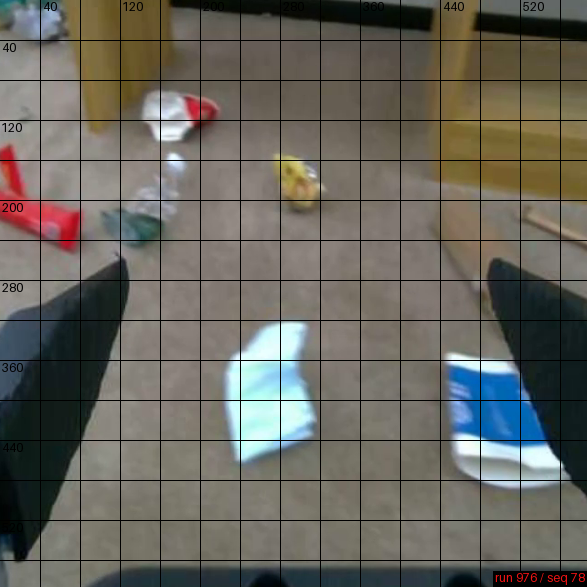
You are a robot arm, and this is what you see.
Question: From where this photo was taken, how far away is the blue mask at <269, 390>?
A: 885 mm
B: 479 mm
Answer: B

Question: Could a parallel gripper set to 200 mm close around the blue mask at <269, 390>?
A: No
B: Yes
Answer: B

